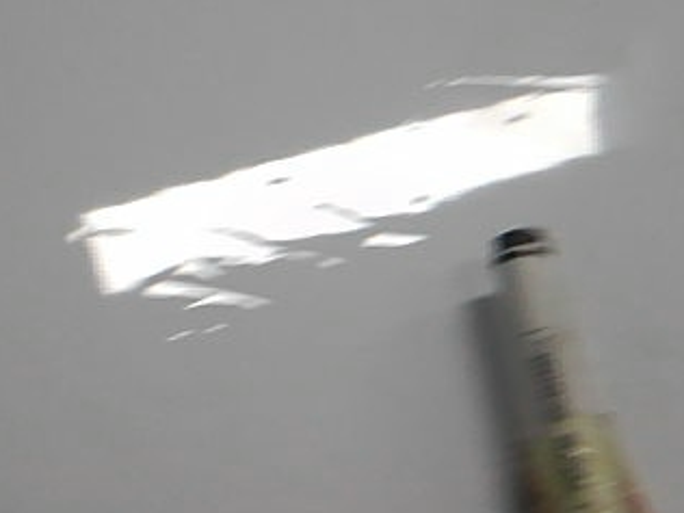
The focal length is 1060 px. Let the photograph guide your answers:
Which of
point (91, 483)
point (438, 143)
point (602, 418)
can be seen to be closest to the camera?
point (91, 483)

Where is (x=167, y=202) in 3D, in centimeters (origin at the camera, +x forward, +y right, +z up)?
(27.2, -4.5, 1.4)

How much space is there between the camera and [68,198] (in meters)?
0.267

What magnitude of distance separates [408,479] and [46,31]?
5.93 inches

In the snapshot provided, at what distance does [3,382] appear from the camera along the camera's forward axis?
245 mm

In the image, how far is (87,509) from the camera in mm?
236

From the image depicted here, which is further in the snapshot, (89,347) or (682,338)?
(682,338)

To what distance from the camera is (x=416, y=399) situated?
262 millimetres

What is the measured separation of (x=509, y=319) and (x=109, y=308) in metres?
0.101

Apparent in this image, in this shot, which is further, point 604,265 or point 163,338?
point 604,265

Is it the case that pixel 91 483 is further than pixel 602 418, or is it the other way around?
pixel 602 418

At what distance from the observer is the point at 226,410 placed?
0.252m

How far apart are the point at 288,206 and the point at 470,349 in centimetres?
6.0

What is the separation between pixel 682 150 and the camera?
31.1cm

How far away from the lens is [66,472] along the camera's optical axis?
9.39 inches

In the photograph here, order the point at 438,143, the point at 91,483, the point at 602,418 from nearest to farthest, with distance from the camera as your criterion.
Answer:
the point at 91,483, the point at 602,418, the point at 438,143

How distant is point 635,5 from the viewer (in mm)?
331

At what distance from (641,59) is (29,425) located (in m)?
0.204

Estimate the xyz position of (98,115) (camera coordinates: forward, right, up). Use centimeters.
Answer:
(27.8, -6.3, 3.6)

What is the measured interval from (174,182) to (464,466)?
0.336 ft

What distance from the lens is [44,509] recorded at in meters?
0.234

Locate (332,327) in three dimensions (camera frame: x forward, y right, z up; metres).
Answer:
(0.266, -0.002, -0.018)

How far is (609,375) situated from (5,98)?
17.0 centimetres
